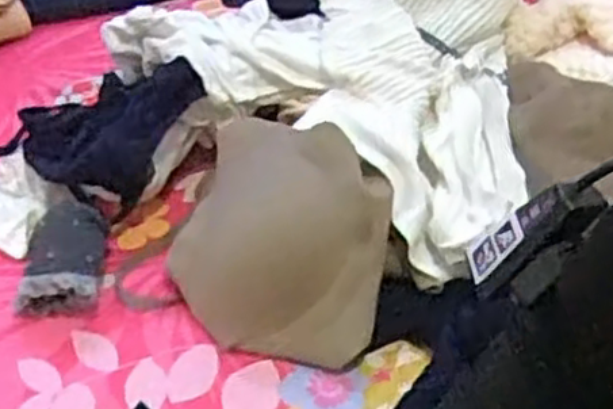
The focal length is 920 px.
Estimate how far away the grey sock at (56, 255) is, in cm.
66.4
